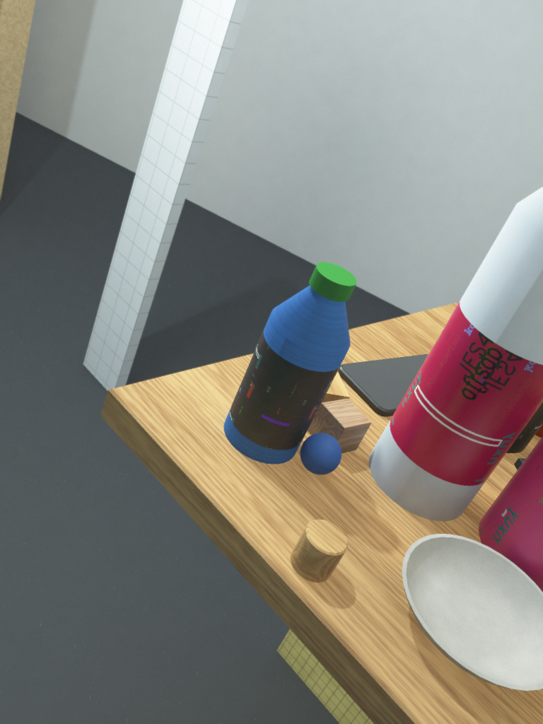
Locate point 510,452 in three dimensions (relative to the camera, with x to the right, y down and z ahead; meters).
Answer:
(0.225, 0.085, 0.671)

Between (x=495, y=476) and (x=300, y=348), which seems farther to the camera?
(x=495, y=476)

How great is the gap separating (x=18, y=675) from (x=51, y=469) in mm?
538

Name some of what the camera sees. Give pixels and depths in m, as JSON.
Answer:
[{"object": "block", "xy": [341, 423], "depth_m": 0.562}, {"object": "ball", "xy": [320, 454], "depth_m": 0.531}]

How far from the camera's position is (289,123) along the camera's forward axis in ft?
10.28

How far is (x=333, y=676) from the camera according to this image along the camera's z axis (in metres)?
0.44

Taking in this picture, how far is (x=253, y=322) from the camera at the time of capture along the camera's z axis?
269.6cm

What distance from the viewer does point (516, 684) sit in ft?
1.41

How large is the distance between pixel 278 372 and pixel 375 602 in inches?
6.51

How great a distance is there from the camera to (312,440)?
1.762ft

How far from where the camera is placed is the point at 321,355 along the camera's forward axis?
0.49 meters

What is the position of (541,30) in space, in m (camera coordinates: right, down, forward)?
(1.011, -1.244, 2.676)

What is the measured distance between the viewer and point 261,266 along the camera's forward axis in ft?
10.28

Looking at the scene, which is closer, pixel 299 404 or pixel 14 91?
pixel 299 404

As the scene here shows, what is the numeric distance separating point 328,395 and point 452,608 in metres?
0.20

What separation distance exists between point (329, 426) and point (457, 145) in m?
2.65

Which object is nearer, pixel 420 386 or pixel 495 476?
pixel 420 386

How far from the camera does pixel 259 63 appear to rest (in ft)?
10.08
